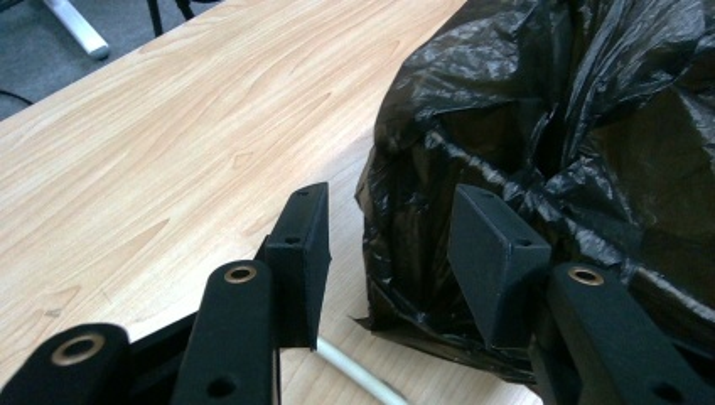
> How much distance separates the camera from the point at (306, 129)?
319 millimeters
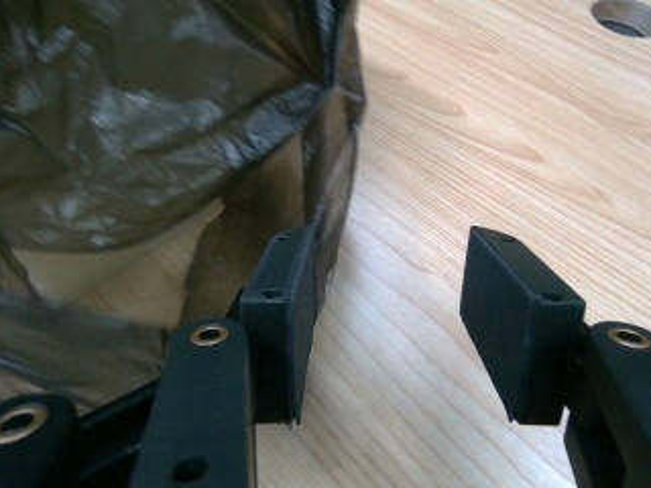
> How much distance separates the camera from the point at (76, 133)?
214 millimeters
